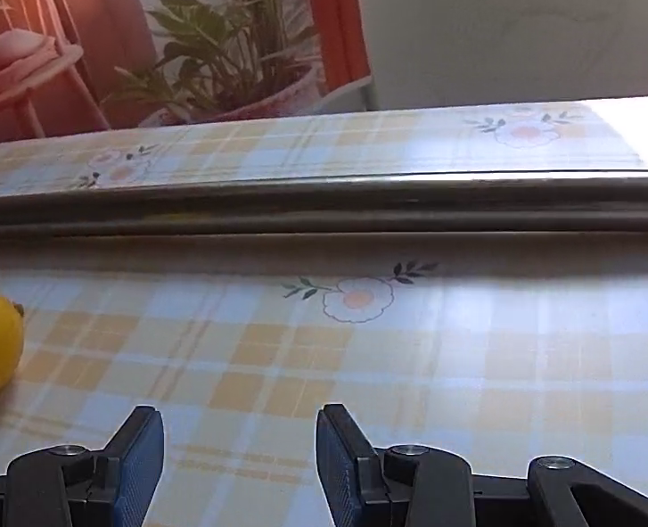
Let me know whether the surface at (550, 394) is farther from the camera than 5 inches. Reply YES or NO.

YES

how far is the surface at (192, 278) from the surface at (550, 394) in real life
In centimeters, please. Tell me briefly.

The 3D distance between the surface at (550, 394) and the surface at (192, 278) comes to 18.3 centimeters.

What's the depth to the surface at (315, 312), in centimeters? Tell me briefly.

Seen from the camera, the surface at (315, 312) lies at a depth of 29.2 centimeters.

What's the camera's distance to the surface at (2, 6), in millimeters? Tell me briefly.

The camera is separated from the surface at (2, 6) by 837 millimeters.

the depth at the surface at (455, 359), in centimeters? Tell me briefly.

Along the camera's viewing axis, the surface at (455, 359) is 25.3 centimeters out.

